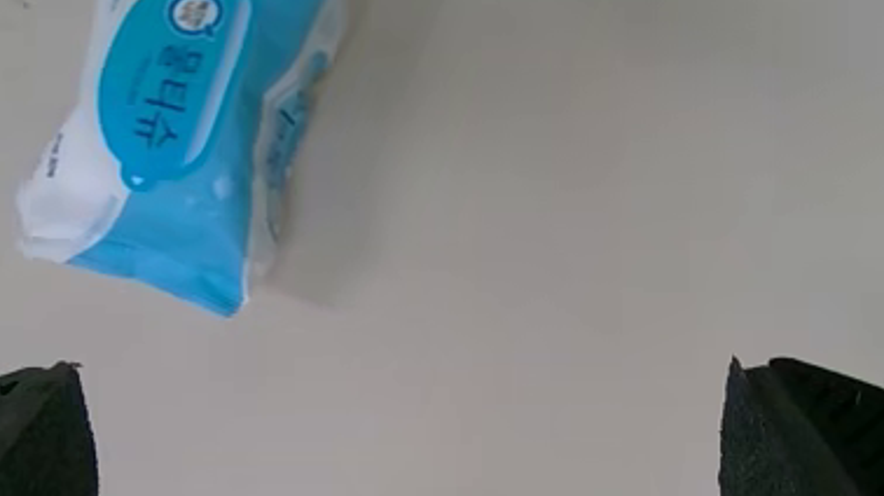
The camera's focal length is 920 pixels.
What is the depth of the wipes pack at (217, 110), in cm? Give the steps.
Real span ≈ 7.9 cm
Endpoints: (83, 68), (300, 136)
Apparent span = √((300 − 83)² + (136 − 68)²) = 227 px
Distance = focal length × real span ÷ apparent span = 920 × 7.9 ÷ 227 = 32.0 cm
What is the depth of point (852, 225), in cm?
37.9
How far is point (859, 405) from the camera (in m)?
0.101
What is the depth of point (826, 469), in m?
0.090
